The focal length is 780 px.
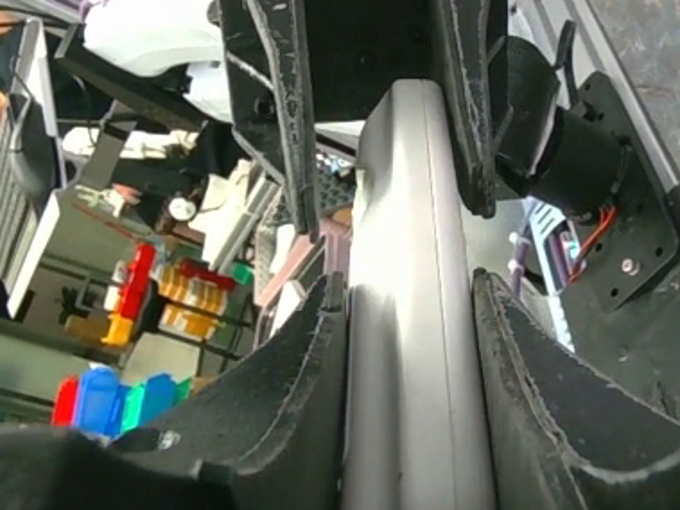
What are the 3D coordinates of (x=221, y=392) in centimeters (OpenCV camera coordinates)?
(-1.3, 1.5, 9.1)

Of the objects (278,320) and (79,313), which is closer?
(278,320)

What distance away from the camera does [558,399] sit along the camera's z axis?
0.08 metres

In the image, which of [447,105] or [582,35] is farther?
[582,35]

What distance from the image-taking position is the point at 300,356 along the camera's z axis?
0.10 m

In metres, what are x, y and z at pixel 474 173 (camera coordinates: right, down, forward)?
(0.029, -0.018, 0.165)

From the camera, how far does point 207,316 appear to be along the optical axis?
4136 millimetres

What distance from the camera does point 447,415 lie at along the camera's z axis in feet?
0.36

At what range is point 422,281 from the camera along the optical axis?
13.2 centimetres

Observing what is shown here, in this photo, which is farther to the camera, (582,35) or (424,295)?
(582,35)

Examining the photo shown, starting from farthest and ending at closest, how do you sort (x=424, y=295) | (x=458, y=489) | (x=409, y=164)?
(x=409, y=164), (x=424, y=295), (x=458, y=489)

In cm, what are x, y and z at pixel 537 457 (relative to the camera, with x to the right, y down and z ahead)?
(1.7, 1.8, 6.7)

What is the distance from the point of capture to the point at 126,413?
2906 mm

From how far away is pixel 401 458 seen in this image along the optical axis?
110 mm

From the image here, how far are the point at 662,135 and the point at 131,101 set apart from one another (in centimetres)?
37.0

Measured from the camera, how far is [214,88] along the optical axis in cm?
54.2

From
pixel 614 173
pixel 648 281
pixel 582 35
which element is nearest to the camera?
pixel 648 281

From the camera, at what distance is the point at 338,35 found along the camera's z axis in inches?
8.85

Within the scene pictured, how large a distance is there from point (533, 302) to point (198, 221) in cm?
100.9

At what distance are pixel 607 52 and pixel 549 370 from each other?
54.8 cm

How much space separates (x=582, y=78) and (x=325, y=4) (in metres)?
0.43

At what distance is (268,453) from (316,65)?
17.7 centimetres

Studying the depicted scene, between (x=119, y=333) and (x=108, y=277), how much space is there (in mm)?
1151
